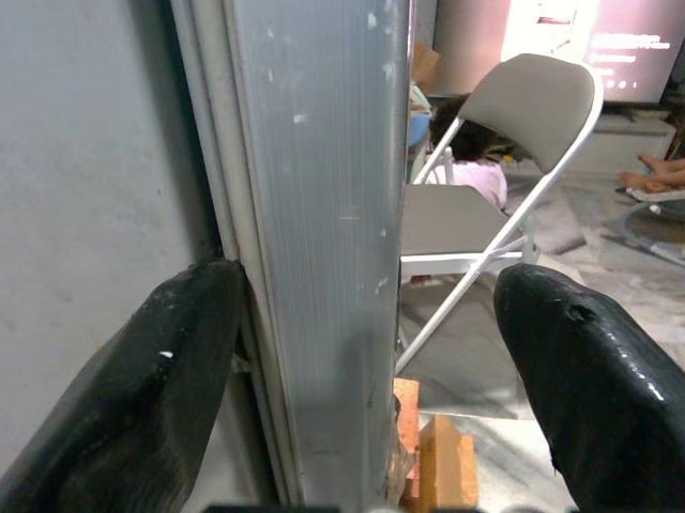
How far apart are the point at column 165, row 166 and the point at column 524, row 464 in real space, point to point? Round it. Use a full sentence.
=> distance from the point at column 165, row 166 to the point at column 524, row 464 is roughly 40 inches
How far does the camera sit from the point at column 107, row 109? Round it. Use a full sentence.
=> From the viewpoint of this photo, the point at column 107, row 109 is 3 inches away.
Has the point at column 84, row 269 got more than 1.9 inches of space between it and the camera?
=> yes
depth from camera for the point at column 401, row 107
Round it. Use a full sentence.
=> The point at column 401, row 107 lies at roughly 4 inches from the camera.
Depth estimate for the point at column 569, row 397, please. Round it. Use a full sentence.
=> The distance between the lens and the point at column 569, row 397 is 3 inches.
